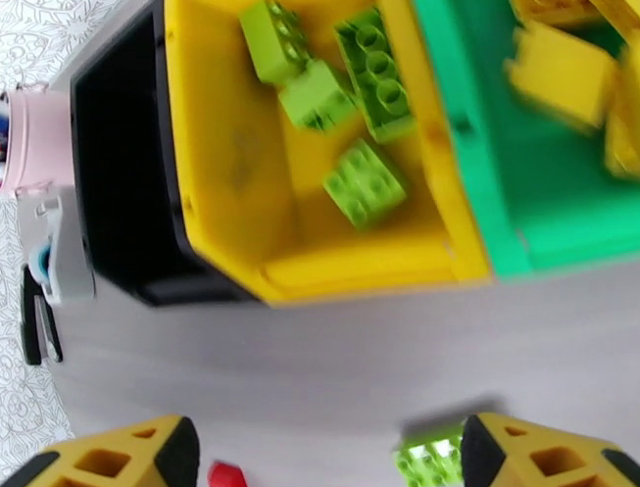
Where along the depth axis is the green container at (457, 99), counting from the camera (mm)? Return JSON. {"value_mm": 115}
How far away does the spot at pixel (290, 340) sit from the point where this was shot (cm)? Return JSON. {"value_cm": 26.3}
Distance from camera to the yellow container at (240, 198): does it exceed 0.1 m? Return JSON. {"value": true}
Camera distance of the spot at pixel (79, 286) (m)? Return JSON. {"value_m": 0.381}
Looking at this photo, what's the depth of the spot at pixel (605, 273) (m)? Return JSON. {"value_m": 0.160}
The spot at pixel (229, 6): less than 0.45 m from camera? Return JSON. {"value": true}
